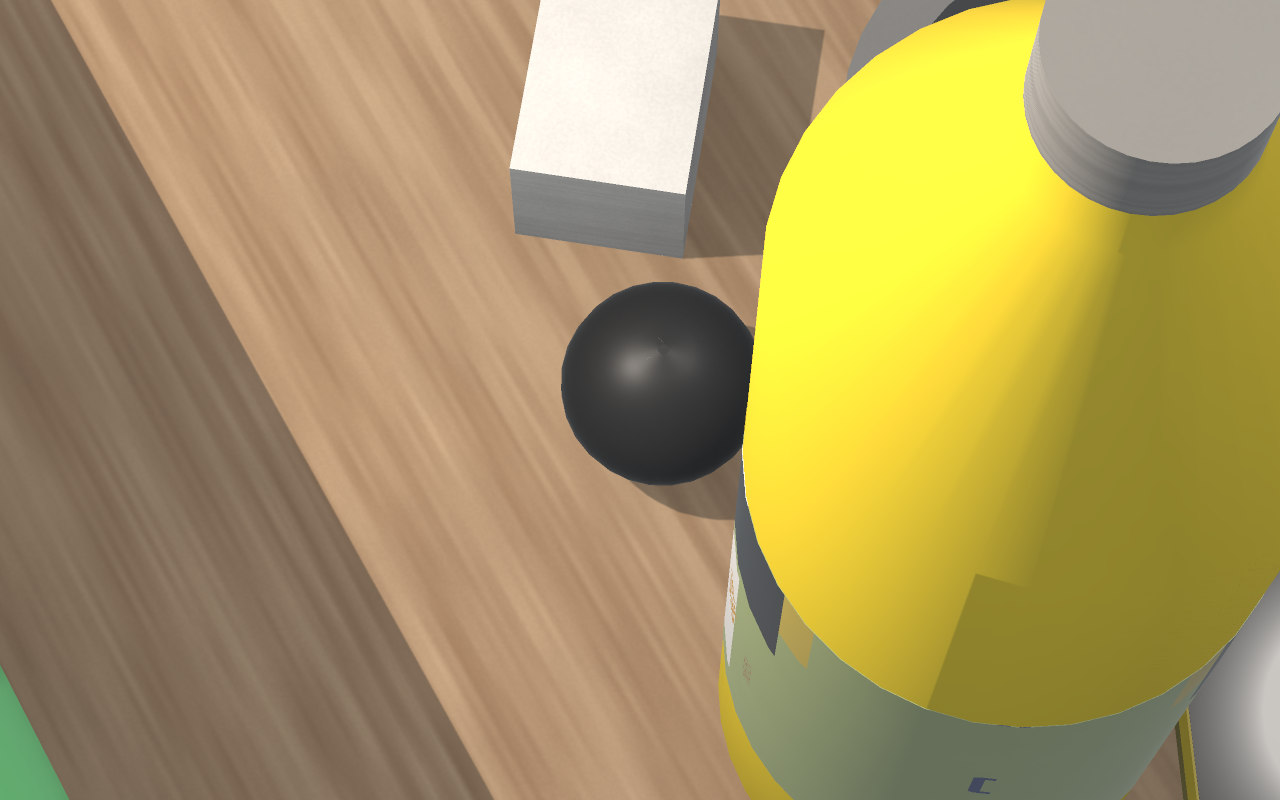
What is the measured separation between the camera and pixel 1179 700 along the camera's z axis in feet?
1.762

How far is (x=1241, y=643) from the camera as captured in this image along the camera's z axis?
2.199 feet

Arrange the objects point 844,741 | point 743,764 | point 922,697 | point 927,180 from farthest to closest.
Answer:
1. point 743,764
2. point 844,741
3. point 922,697
4. point 927,180

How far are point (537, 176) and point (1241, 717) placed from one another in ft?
0.588

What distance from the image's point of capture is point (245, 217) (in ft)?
2.324

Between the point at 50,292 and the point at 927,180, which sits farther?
the point at 50,292

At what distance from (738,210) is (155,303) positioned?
12.6 centimetres

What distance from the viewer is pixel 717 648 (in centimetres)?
67.8

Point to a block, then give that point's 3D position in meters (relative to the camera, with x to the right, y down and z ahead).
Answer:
(614, 122), at (-0.005, -0.057, 0.677)

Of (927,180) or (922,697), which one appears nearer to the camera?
(927,180)

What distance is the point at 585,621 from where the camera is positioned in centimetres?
68.0

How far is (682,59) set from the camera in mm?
681

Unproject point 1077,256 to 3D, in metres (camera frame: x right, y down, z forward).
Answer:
(0.053, -0.017, 0.403)

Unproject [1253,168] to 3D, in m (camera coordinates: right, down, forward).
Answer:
(0.073, -0.027, 0.393)

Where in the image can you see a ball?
(659, 383)

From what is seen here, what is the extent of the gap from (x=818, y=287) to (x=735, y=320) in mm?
226

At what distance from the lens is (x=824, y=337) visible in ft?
1.446

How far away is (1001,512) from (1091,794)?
162 mm

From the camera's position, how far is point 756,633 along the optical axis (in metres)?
0.565
